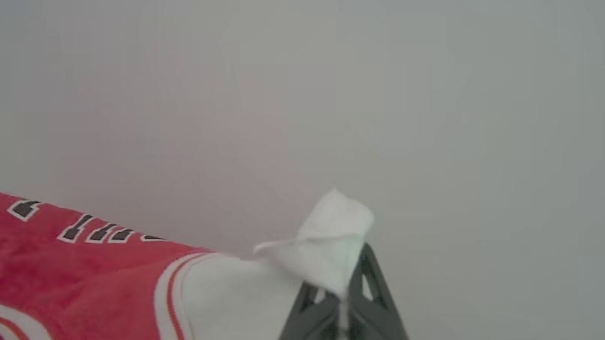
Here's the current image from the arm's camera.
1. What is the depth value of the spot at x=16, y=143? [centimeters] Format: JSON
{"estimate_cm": 48.2}
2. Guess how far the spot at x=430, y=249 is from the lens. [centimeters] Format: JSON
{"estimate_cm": 36.9}
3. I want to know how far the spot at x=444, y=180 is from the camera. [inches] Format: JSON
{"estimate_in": 12.8}
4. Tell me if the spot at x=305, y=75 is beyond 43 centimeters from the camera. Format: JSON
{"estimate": false}
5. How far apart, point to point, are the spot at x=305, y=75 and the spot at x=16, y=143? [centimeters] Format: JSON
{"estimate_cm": 39.3}
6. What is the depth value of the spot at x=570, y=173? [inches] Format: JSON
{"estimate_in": 11.1}
